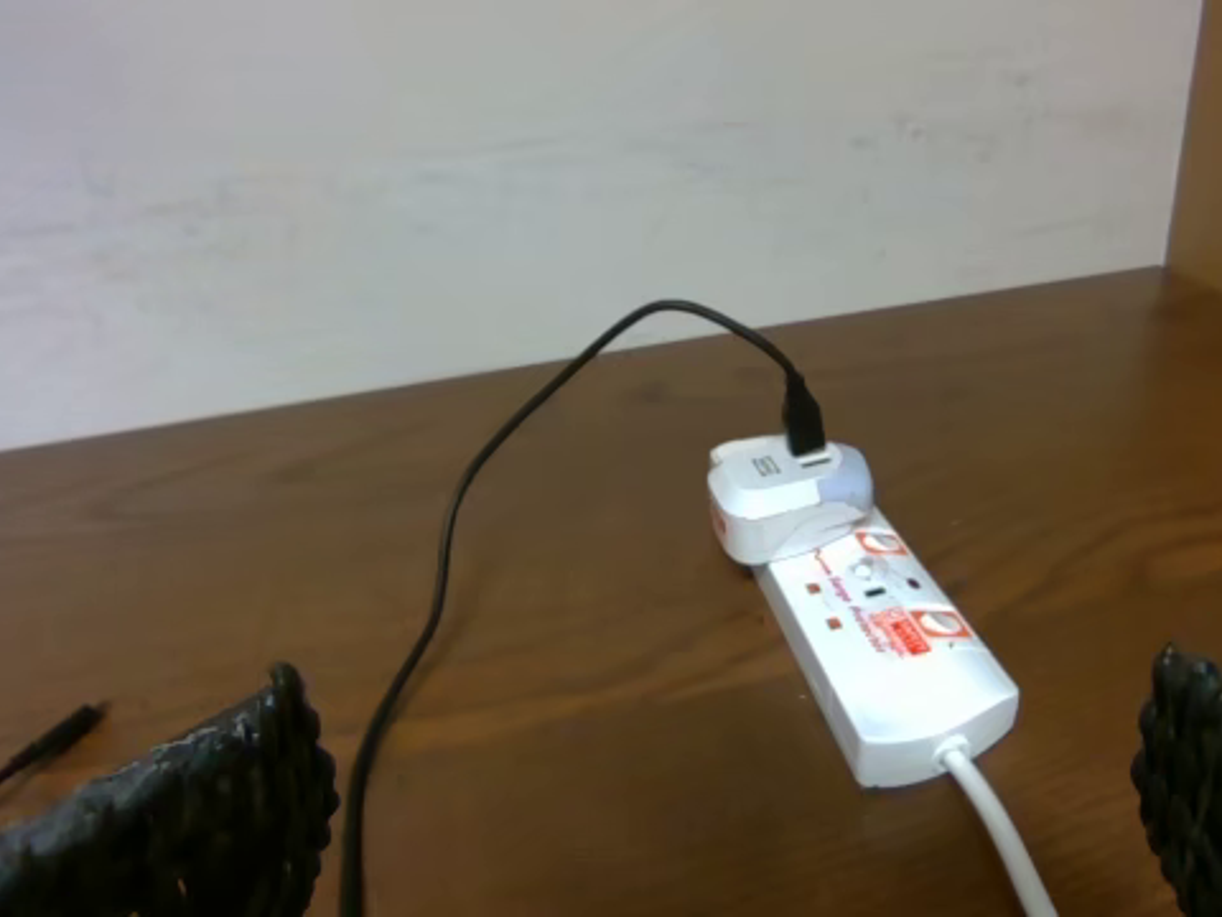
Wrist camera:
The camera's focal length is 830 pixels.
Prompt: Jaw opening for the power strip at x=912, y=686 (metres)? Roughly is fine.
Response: 0.06 metres

